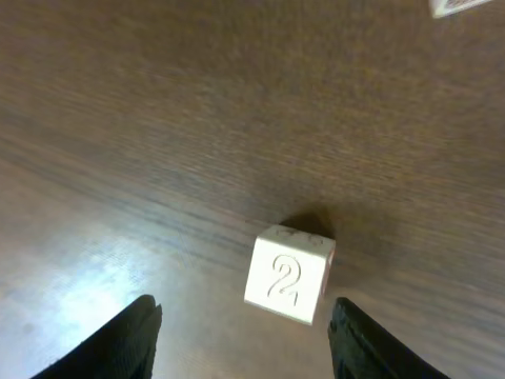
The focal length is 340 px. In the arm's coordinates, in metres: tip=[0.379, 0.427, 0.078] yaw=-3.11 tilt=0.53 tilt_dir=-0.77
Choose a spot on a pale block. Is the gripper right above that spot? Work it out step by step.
Pale block: pixel (293, 254)
Spot straight below the gripper: (287, 267)
Offset right in the picture ≈ 0.002 m
Offset up in the picture ≈ 0.005 m
Picture right, in the arm's axes = (cos(yaw), sin(yaw)) = (cos(-3.11), sin(-3.11)) = (-1.000, -0.032)
Picture up, in the arm's axes = (-sin(yaw), cos(yaw)) = (0.032, -1.000)
Move = offset right × picture right + offset up × picture up = 0.002 × (-1.000, -0.032) + 0.005 × (0.032, -1.000) = (-0.002, -0.005) m
New position = tip + move = (0.379, 0.427) + (-0.002, -0.005) = (0.377, 0.422) m
Distance to move = √((-0.002)² + (-0.005)²) = 0.005 m
Lined up (within 0.02 m)? 0.005 < 0.02, so yes
